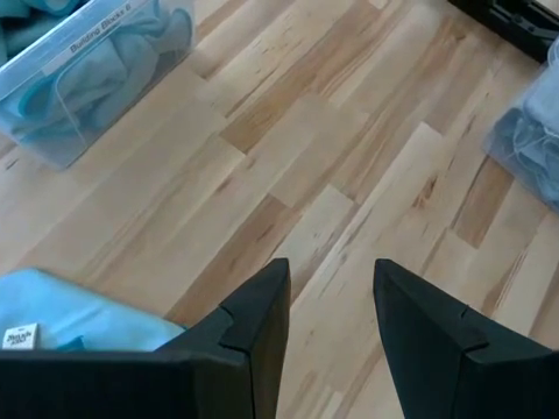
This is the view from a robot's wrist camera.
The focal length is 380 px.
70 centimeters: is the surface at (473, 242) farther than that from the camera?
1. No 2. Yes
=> 1.
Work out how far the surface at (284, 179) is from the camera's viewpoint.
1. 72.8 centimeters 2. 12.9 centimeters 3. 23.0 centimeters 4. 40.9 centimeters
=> 4.
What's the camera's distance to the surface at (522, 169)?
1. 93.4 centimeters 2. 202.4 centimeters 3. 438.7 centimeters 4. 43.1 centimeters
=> 4.
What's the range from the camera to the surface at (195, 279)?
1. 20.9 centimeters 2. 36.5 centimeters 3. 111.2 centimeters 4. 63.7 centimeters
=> 2.
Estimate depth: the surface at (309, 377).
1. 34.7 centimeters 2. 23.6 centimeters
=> 1.
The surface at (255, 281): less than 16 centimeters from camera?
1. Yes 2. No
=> 1.
